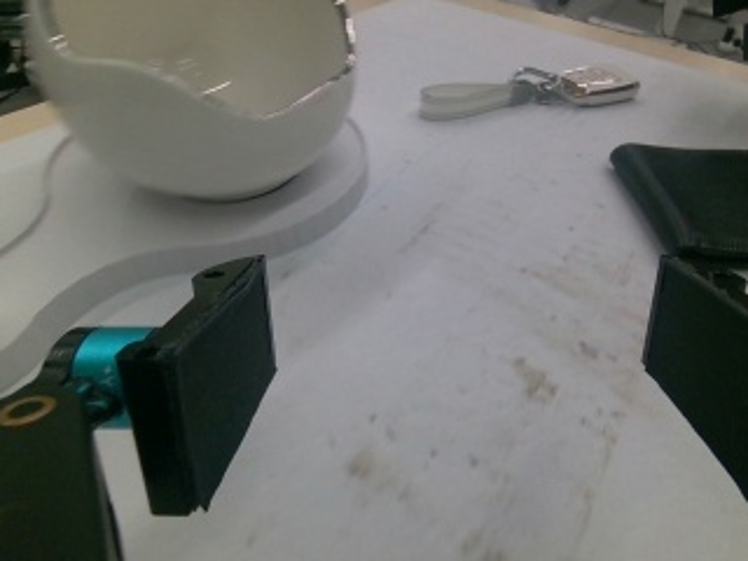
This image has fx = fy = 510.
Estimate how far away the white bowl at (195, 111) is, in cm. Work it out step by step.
Real size ≈ 12.1 cm
Opposite edges: (50, 99), (349, 99)
Size in pixels = 349 − 50 = 299 px
Depth = focal length × real size / size in pixels = 510 × 12.1 / 299 = 20.6 cm
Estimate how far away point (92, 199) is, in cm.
24.7
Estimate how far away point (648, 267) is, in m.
0.258
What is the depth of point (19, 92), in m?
1.669
